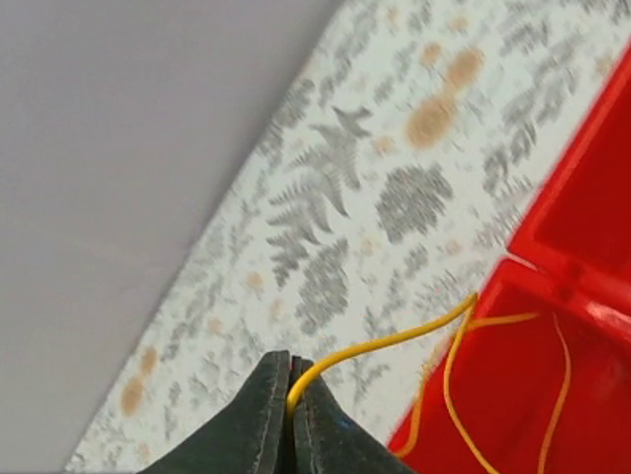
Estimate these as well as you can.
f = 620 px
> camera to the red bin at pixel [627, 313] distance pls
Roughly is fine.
About 9 inches.
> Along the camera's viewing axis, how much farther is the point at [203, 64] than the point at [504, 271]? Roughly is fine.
Depth difference is 11 inches.
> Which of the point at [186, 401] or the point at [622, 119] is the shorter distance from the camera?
The point at [622, 119], I think.
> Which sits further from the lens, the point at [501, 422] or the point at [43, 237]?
The farther one is the point at [43, 237].
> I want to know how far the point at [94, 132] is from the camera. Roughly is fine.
I'd say 20 inches.
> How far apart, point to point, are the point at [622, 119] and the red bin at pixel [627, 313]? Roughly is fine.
Roughly 3 inches in a straight line.
